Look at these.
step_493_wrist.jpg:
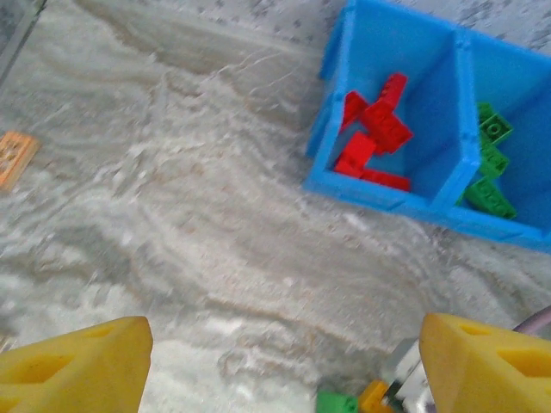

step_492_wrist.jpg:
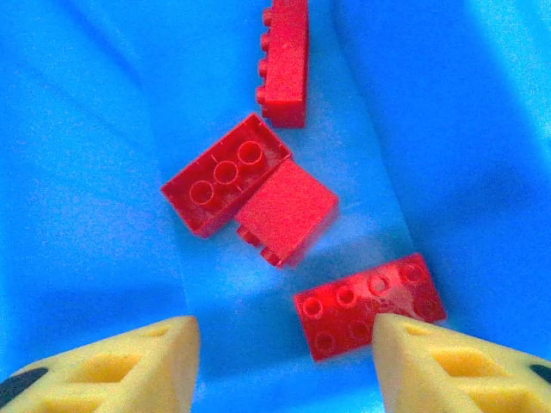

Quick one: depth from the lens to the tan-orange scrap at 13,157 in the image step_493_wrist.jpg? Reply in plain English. That's 13.7 in.
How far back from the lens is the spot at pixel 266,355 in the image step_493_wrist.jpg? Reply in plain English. I'd say 13.4 in.
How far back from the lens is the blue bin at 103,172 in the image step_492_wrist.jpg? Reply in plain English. Depth: 5.6 in.
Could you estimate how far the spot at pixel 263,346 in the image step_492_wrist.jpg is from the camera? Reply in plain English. Approximately 6.9 in.
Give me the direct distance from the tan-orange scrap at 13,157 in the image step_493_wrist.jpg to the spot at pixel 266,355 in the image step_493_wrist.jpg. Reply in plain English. Roughly 13.2 in.
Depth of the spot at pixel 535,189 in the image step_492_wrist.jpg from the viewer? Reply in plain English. 3.2 in, roughly.
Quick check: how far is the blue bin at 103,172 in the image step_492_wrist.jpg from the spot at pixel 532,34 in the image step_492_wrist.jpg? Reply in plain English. That's roughly 5.9 in.
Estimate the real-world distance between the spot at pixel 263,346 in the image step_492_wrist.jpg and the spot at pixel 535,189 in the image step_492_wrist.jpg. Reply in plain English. About 5.6 in apart.
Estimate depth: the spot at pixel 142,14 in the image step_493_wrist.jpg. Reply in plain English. About 18.5 in from the camera.
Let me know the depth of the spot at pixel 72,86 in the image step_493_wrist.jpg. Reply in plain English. Depth: 15.9 in.
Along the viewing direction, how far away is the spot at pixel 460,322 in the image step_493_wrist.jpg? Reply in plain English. Maybe 3.2 in.
